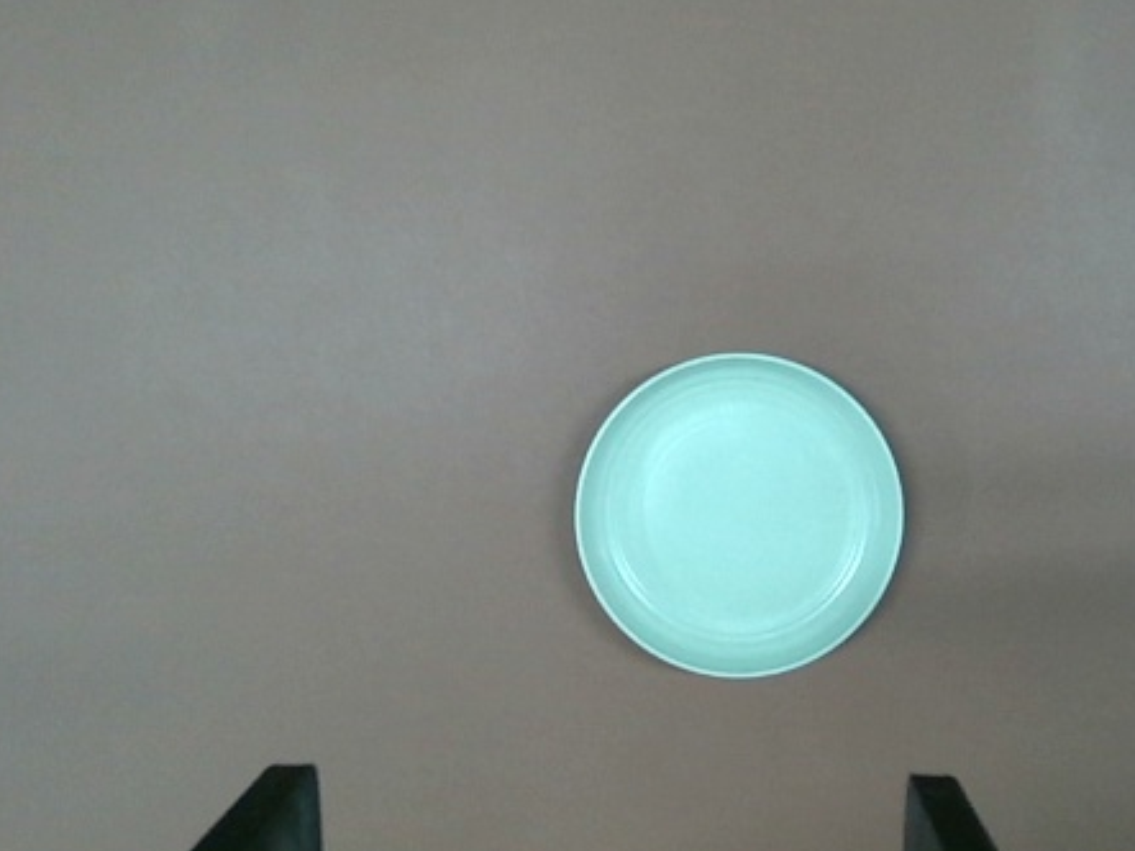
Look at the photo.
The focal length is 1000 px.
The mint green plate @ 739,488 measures 198 millimetres across.
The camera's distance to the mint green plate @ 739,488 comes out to 625 millimetres.
